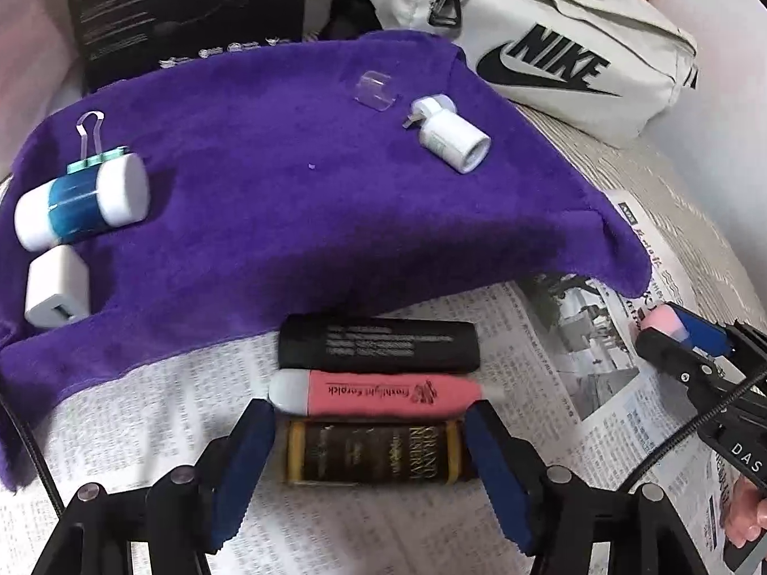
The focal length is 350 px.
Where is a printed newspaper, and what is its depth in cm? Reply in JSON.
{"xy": [318, 545], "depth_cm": 10.2}
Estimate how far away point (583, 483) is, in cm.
6.6
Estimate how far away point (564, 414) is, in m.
0.136
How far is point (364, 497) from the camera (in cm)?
11.3
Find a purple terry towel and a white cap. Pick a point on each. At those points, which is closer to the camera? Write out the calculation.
Purple terry towel: at (273, 216), depth ≈ 15.7 cm
White cap: at (289, 392), depth ≈ 11.6 cm
Compare the depths: 11.6 < 15.7
Answer: white cap
